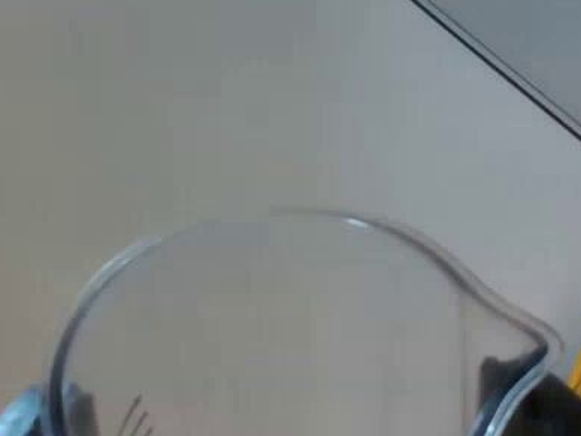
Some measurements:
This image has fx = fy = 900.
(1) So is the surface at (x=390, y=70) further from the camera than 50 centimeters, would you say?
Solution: yes
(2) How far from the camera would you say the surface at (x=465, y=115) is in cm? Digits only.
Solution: 93.0
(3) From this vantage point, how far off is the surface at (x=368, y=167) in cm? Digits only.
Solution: 91.4
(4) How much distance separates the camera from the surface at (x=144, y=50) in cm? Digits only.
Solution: 89.4
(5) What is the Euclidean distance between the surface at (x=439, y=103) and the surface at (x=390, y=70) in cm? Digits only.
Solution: 6.0
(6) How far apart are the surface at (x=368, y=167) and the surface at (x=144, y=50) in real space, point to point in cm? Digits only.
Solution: 25.1
